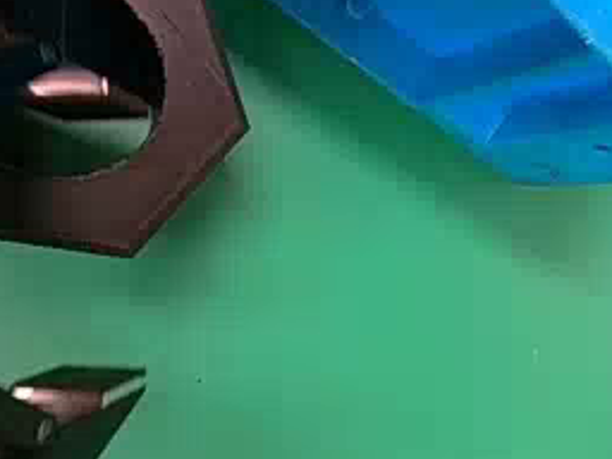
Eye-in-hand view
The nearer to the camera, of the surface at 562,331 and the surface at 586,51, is the surface at 586,51.
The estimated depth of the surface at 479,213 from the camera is 23.9 cm.
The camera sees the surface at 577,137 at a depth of 17.2 cm.
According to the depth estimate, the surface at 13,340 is 18.1 cm from the camera.
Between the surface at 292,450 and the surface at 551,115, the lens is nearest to the surface at 551,115.
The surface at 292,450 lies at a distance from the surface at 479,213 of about 13.5 cm.
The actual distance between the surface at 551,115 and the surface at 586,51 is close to 4.4 cm.
